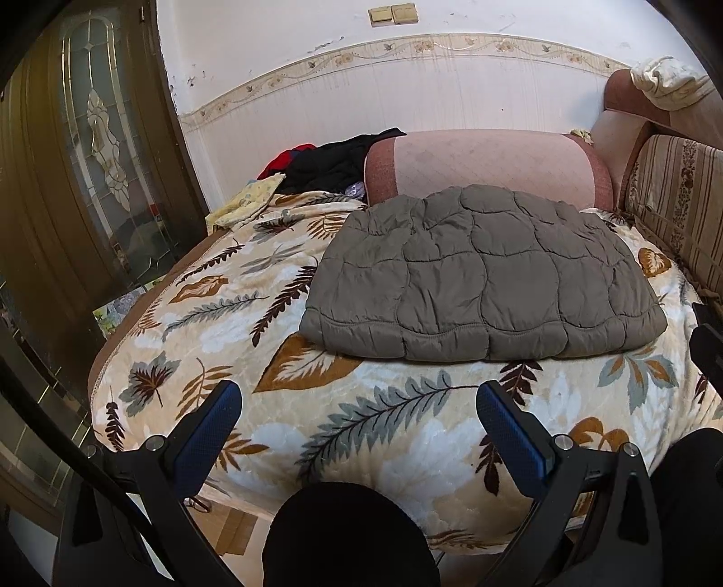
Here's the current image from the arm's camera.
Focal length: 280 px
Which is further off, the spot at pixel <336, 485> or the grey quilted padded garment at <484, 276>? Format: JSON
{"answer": "grey quilted padded garment at <484, 276>"}

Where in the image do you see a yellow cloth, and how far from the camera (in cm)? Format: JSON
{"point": [249, 199], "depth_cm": 91.8}

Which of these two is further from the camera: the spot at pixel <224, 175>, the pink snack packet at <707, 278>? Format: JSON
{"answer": null}

